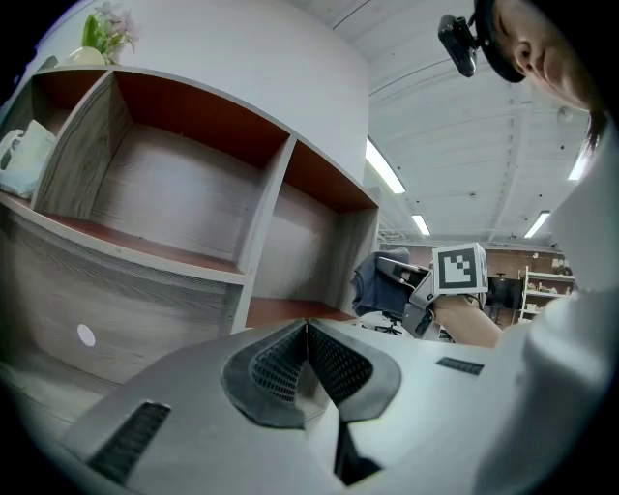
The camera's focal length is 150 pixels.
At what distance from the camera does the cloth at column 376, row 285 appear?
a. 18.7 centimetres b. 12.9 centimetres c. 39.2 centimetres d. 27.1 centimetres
d
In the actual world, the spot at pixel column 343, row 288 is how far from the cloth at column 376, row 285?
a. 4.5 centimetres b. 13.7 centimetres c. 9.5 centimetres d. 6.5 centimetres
c
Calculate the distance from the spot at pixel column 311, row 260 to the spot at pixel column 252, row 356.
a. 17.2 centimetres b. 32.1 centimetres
b
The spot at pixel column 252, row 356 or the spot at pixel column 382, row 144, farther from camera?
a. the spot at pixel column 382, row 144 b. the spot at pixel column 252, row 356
a
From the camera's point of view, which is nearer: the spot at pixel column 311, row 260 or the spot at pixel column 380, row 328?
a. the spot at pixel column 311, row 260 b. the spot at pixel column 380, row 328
a
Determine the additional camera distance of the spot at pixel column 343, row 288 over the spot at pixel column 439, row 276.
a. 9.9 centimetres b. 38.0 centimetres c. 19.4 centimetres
c
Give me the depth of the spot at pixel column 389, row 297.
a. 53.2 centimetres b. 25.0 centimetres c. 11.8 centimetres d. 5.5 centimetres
b
